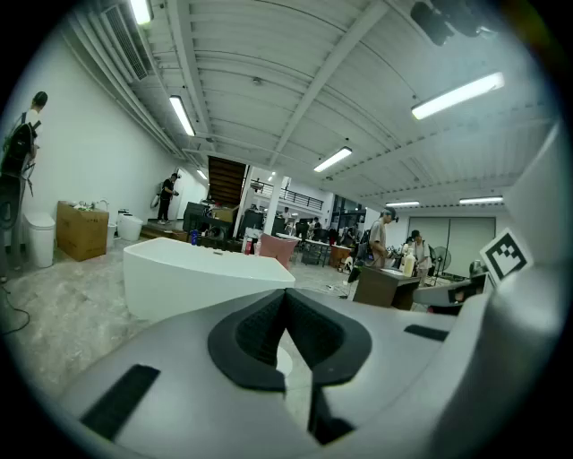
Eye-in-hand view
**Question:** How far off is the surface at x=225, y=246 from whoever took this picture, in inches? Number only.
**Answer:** 126.6

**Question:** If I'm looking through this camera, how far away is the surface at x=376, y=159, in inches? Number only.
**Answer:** 96.5

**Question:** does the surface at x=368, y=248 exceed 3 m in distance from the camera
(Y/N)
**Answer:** N

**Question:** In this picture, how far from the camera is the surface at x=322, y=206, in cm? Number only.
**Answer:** 495.1

